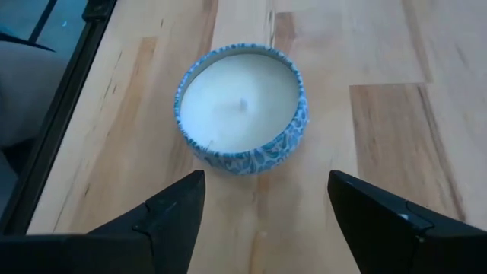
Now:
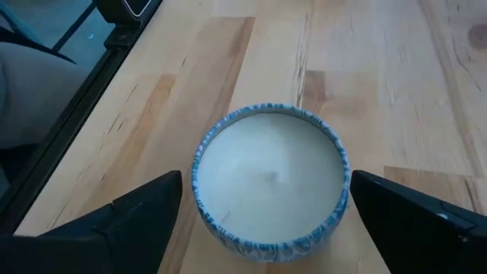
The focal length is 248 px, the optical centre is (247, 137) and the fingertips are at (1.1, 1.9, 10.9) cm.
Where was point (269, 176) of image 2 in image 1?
[240, 104]
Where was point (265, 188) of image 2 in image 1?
[240, 115]
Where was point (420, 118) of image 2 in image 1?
[380, 39]
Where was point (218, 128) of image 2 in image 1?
[192, 72]
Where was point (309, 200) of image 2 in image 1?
[274, 117]
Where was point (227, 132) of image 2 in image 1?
[203, 74]
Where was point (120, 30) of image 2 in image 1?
[95, 1]
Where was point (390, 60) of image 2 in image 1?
out of view
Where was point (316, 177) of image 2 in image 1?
[281, 97]
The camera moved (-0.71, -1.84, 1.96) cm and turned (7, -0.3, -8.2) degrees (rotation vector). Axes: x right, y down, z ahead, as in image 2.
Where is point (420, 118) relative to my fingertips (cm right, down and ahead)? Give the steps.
In image 1: (380, 39)
Lens distortion: small
Without the rotation = (380, 39) rotated by (-7, 0.3, 8.2) degrees = (387, 91)
Parallax in x = 387 − 420 = -33 px
Pixels from centre = 387 − 247 = 140 px
Depth = (focal length × move right − pixels from centre × move ahead) ÷ parallax = (248 × (-0.71) − 140 × 1.96) ÷ (-33) = (-176.08 − 274.4) ÷ (-33) = -450.48 ÷ (-33) = 13.7 cm
Right of the camera = (x − centre x) × depth ÷ focal length = (420 − 247) × 13.7 ÷ 248 = 9.6 cm
Down from the camera = (y − centre y) × depth ÷ focal length = (118 − 137) × 13.7 ÷ 248 = -1.0 cm
Offset = (right, down, depth) − fingertips = (9.6, -1.0, 13.7) − (1.1, 1.9, 10.9) = (8.5, -2.9, 2.8) cm
Would closing now pinch that exact spot? no
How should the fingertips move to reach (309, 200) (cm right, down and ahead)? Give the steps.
In image 1: (274, 117)
Lens distortion: small
Without the rotation = (274, 117) rotated by (-7, 0.3, 8.2) degrees = (276, 151)
Parallax in y = 151 − 200 = -49 px
Pixels from centre = 151 − 137 = 14 px
Depth = (focal length × move down − pixels from centre × move ahead) ÷ parallax = (248 × (-1.84) − 14 × 1.96) ÷ (-49) = (-456.32 − 27.44) ÷ (-49) = -483.76 ÷ (-49) = 9.9 cm
Right of the camera = (x − centre x) × depth ÷ focal length = (309 − 247) × 9.9 ÷ 248 = 2.5 cm
Down from the camera = (y − centre y) × depth ÷ focal length = (200 − 137) × 9.9 ÷ 248 = 2.5 cm
Offset = (right, down, depth) − fingertips = (2.5, 2.5, 9.9) − (1.1, 1.9, 10.9) = (1.4, 0.6, -1.0) cm
Would closing now pinch that exact spot? yes
